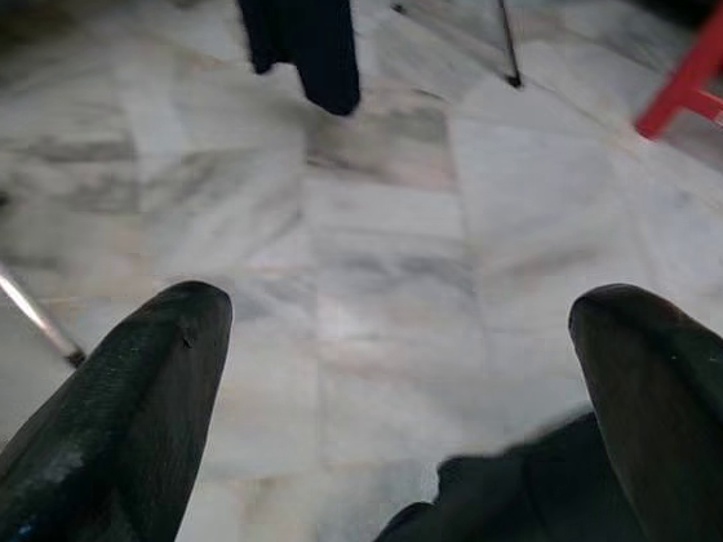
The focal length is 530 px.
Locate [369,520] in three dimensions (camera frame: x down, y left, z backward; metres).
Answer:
(0.340, -0.012, -0.698)

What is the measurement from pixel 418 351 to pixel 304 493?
27.7cm

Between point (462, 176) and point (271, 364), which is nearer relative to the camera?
point (271, 364)

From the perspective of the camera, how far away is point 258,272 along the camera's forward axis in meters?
0.933

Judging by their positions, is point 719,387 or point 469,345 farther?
point 469,345

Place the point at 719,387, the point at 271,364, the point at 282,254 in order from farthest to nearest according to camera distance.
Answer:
the point at 282,254 > the point at 271,364 > the point at 719,387

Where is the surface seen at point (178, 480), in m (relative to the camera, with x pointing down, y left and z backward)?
(0.029, 0.025, -0.072)

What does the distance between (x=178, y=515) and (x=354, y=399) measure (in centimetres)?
74.4

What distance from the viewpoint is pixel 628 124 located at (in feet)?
3.589

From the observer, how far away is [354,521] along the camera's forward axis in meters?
0.698

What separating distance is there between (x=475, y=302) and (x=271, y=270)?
1.192 feet

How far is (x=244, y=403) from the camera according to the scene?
0.803 metres

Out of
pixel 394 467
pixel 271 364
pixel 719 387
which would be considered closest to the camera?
pixel 719 387

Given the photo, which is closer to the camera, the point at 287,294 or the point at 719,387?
the point at 719,387

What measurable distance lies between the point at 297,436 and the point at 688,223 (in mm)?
796

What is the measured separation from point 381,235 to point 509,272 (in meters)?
0.239

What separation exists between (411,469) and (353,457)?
85 mm

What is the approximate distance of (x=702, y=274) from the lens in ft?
2.939

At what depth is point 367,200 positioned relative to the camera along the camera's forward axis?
1011mm

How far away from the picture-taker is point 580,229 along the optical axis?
0.953m

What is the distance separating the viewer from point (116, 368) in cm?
6.5

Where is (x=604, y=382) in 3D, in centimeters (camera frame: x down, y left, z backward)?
(1.9, -4.2, -8.8)

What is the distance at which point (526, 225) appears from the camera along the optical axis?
3.158ft
